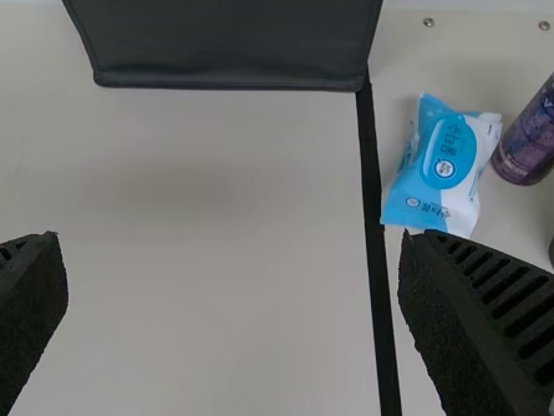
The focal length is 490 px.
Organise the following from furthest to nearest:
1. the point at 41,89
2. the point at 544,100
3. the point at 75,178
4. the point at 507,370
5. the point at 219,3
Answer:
the point at 41,89
the point at 75,178
the point at 219,3
the point at 544,100
the point at 507,370

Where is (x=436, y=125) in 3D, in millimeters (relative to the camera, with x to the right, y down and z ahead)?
(150, -78, 464)

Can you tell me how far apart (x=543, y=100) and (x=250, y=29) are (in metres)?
0.270

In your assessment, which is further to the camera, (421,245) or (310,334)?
(310,334)

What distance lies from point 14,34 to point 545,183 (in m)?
0.617

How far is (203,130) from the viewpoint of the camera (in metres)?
0.519

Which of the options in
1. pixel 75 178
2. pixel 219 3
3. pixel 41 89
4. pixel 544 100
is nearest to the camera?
pixel 544 100

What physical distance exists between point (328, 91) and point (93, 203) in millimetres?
276

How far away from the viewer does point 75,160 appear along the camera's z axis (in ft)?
1.636

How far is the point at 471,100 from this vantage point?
55.0cm

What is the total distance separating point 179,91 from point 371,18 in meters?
0.216

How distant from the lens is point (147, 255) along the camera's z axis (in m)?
0.457

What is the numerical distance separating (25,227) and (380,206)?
0.347 meters

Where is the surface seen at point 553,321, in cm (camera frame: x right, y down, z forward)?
(4.5, 1.9, 7.9)

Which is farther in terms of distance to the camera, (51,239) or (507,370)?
(51,239)

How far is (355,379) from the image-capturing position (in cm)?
41.6

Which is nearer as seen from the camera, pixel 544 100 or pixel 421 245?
pixel 421 245

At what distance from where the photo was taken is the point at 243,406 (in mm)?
403

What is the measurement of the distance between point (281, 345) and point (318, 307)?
0.048m

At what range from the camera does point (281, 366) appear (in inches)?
16.47

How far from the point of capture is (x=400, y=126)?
1.742ft

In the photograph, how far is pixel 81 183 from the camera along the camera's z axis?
0.487m

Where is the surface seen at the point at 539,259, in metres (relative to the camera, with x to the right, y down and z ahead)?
(0.252, 0.050, 0.470)
